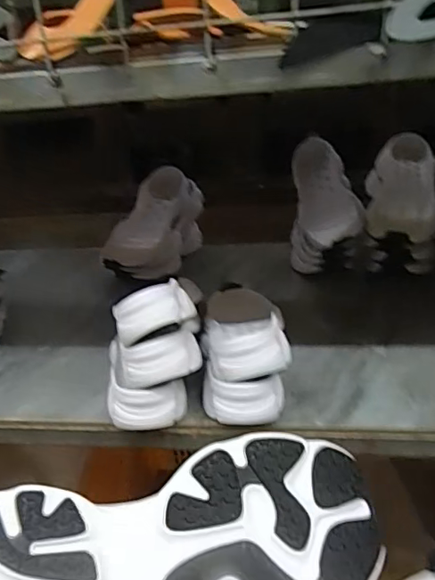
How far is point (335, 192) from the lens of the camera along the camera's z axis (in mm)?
1006

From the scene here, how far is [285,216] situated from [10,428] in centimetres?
132.3

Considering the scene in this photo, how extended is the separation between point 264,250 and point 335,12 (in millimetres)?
698

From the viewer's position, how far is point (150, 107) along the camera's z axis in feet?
6.839

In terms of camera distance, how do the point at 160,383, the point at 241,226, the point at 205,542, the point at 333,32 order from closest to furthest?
the point at 205,542, the point at 333,32, the point at 160,383, the point at 241,226

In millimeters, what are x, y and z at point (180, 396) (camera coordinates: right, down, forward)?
(-44, 127, 595)

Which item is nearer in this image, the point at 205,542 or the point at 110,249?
the point at 205,542

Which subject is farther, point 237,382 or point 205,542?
point 237,382

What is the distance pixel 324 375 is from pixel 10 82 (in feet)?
1.554

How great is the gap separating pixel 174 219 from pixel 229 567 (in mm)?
806

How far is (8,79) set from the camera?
44.5 cm

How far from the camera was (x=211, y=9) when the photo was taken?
417mm

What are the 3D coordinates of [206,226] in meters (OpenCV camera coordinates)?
(-0.041, -0.211, 1.753)

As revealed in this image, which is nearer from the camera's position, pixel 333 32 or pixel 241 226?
pixel 333 32

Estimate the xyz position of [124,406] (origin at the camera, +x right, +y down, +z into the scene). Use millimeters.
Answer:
(-105, 132, 564)

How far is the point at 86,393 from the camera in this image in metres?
0.651

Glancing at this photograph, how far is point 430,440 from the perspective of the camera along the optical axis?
22.40 inches

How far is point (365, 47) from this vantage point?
0.419m

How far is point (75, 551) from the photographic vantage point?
10.29 inches

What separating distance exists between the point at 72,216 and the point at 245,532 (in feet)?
6.550

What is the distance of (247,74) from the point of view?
17.14 inches

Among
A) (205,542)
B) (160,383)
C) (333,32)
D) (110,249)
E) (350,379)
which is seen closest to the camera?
(205,542)

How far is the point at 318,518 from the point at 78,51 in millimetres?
397
